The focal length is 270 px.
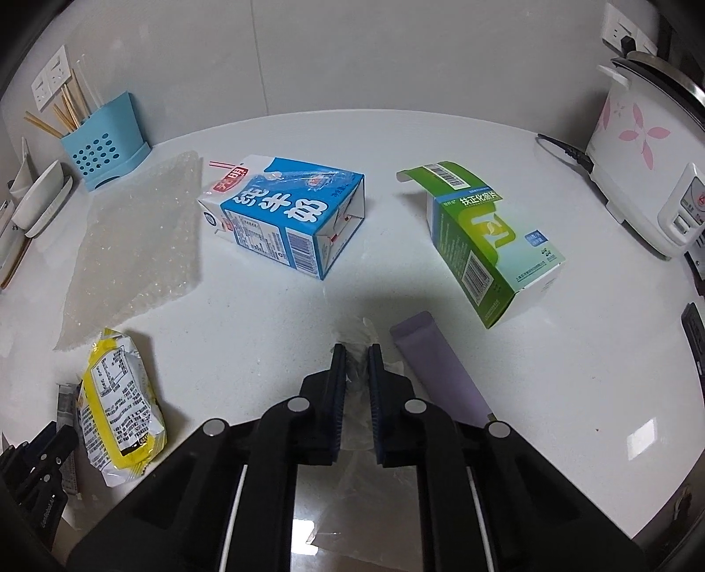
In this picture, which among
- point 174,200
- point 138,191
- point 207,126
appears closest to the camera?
point 174,200

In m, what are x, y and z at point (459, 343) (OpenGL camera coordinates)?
(0.059, -0.033, -0.150)

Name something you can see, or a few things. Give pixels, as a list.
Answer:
- perforated blue plastic holder [102, 152]

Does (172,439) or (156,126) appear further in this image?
(156,126)

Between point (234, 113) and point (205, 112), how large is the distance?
0.170ft

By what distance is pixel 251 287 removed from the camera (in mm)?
172

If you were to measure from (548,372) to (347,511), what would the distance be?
143 mm

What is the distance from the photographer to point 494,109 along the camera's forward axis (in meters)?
0.316

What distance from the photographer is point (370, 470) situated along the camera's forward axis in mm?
112

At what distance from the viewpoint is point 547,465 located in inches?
1.80

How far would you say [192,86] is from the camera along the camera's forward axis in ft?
0.870

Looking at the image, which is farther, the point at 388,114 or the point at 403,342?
the point at 388,114

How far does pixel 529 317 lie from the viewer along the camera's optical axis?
15.8 centimetres

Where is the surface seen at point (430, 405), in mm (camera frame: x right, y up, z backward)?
(22, -37, -77)

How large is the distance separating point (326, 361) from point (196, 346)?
0.282 ft

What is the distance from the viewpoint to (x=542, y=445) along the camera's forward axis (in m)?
0.111

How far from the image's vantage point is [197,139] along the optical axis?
319 mm

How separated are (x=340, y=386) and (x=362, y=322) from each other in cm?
6.7
